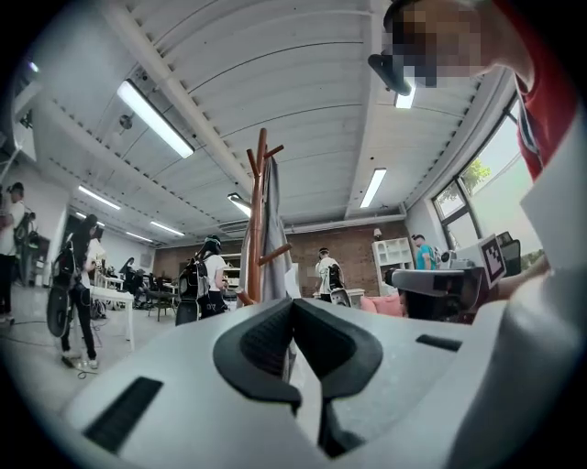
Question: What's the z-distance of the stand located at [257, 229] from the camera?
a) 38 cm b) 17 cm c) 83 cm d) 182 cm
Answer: a

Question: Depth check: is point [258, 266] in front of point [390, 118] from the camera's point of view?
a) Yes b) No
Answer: a

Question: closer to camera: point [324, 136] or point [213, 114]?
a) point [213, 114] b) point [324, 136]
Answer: a

